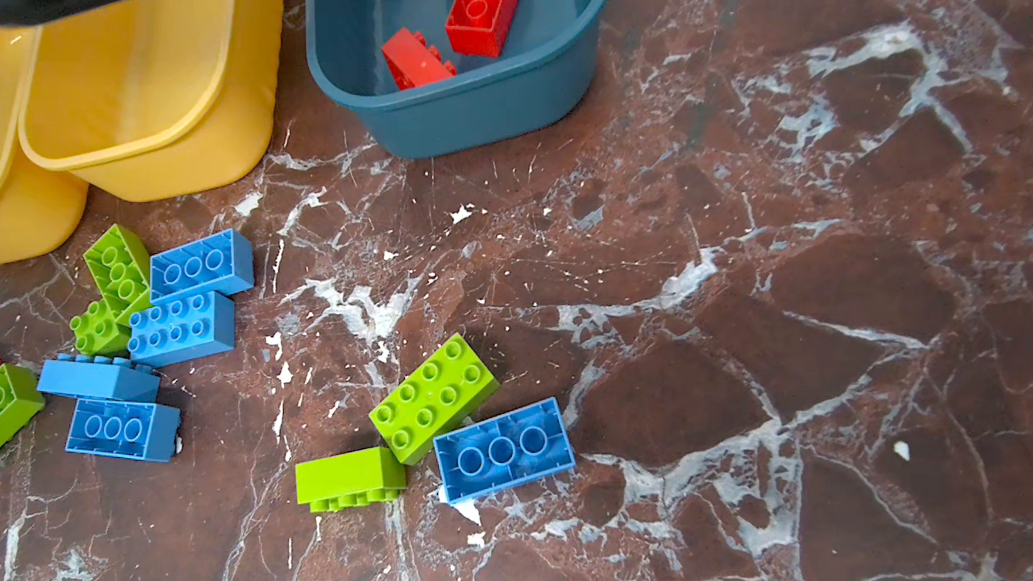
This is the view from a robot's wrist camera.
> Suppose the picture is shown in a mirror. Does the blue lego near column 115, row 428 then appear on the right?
yes
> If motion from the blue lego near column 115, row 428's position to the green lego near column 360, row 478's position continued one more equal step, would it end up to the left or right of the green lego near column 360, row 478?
right
